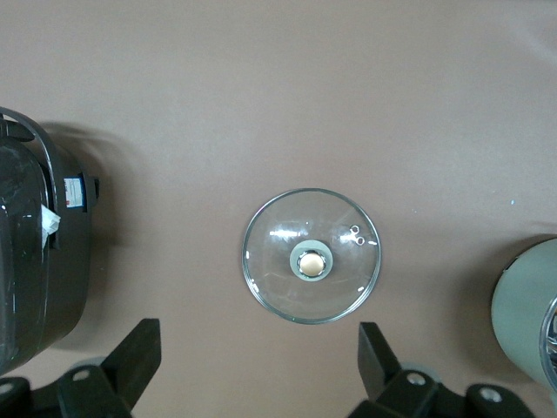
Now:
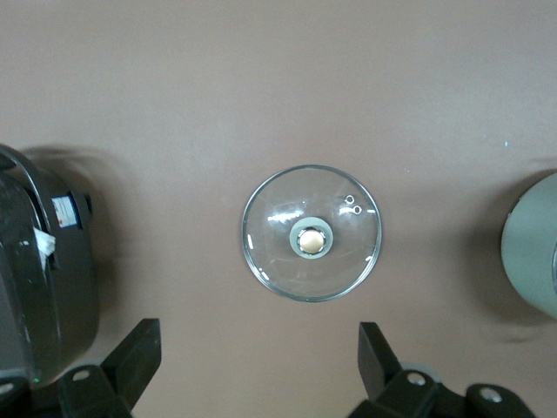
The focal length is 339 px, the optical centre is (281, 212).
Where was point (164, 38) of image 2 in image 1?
[202, 41]
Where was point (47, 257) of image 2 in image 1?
[48, 235]
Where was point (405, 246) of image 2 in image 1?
[399, 284]
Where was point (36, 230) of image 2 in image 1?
[43, 207]
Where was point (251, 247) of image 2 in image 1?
[249, 258]
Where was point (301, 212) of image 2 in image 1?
[305, 233]
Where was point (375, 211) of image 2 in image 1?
[377, 244]
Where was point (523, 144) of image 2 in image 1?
[528, 205]
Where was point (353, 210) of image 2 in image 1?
[357, 240]
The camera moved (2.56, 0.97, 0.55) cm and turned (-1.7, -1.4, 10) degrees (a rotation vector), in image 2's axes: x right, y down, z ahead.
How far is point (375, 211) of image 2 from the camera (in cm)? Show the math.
In image 1: (377, 244)
Lens distortion: small
Without the rotation = (377, 244) rotated by (1.7, 1.4, -10) degrees = (389, 216)
Parallax in x = 389 - 375 = 14 px
Pixels from centre = 389 - 281 = 108 px
Depth = (focal length · move right - pixels from centre · move ahead) / parallax = (339 · 2.56 - 108 · 0.55) / 14 = (867.84 - 59.4) / 14 = 808.44 / 14 = 57.7 cm
